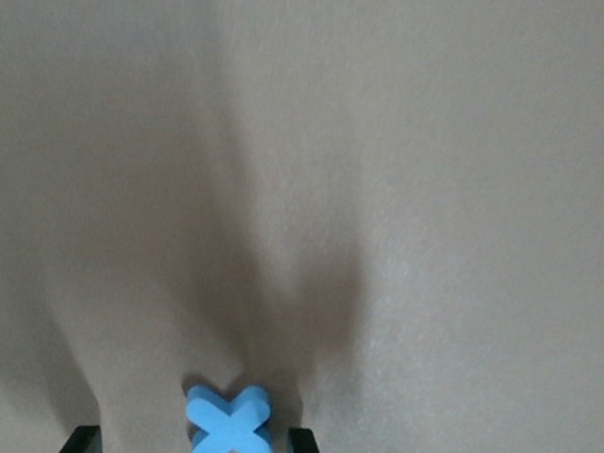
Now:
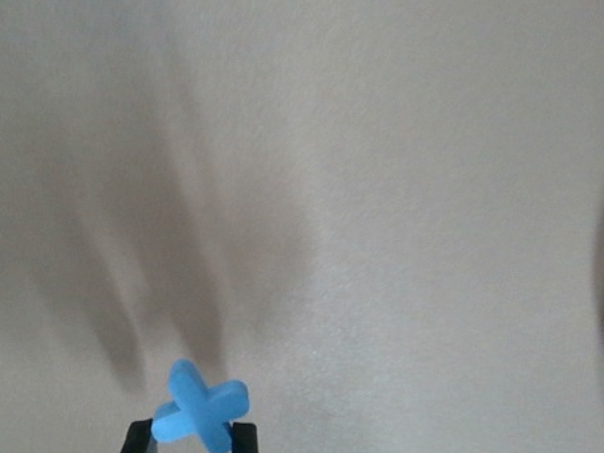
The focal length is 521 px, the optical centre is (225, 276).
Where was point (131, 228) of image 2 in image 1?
[204, 193]
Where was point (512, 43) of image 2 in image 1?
out of view
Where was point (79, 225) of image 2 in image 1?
[139, 187]
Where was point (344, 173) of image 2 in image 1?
[478, 133]
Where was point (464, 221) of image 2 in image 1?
out of view
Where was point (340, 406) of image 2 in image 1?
[441, 424]
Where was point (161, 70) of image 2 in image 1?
out of view
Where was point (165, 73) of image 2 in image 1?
out of view
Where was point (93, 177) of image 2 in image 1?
[160, 126]
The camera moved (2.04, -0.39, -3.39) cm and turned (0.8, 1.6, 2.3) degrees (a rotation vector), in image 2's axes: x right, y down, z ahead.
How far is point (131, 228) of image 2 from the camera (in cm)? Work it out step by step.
In image 1: (204, 193)
Lens distortion: small
With the camera's turn undone = (204, 193) rotated by (-0.8, -1.6, -2.3) degrees = (186, 202)
Shift in x = 186 - 131 = 55 px
Pixels from centre = 186 - 225 = -39 px
Depth = (focal length · move right - pixels from centre · move ahead) / shift = (521 · 2.04 - (-39) · (-3.39)) / 55 = (1062.84 - 132.21) / 55 = 930.63 / 55 = 16.9 cm
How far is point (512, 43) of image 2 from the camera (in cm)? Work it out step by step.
In image 1: out of view, so can't triangulate
Estimated depth ≈ 15.6 cm
